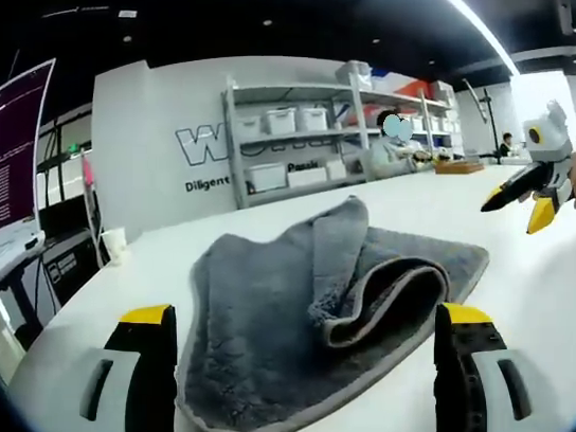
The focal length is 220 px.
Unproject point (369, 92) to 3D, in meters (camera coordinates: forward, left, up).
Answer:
(2.557, -1.069, 1.664)

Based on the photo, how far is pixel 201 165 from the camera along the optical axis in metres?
2.46

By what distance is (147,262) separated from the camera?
44.5cm

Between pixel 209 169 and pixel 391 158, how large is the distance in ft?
6.45

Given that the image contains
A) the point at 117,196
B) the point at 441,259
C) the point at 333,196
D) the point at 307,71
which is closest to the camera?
the point at 441,259

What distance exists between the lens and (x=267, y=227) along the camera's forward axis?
604 millimetres

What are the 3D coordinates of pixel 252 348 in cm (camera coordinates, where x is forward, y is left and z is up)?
(15.5, 3.0, -10.5)

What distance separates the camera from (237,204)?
266.4 cm

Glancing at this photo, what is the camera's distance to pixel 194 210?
8.155 feet

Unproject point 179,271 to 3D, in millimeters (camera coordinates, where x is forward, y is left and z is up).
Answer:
(370, 200, -102)

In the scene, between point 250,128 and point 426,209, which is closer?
point 426,209

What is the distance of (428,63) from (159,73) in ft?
15.25

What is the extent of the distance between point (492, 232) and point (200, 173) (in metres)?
2.65

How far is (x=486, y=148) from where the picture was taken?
380.0 cm

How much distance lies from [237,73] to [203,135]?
95.1 cm

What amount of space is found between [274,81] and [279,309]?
309.7cm

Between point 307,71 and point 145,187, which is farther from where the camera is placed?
point 307,71

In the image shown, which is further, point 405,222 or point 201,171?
point 201,171

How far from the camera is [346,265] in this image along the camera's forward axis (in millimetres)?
228

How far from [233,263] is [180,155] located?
8.100 feet

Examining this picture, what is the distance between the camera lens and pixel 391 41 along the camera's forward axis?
2429 mm

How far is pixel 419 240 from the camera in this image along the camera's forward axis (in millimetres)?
296

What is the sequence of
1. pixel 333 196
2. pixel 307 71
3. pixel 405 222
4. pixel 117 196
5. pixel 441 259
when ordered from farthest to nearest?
pixel 307 71, pixel 117 196, pixel 333 196, pixel 405 222, pixel 441 259
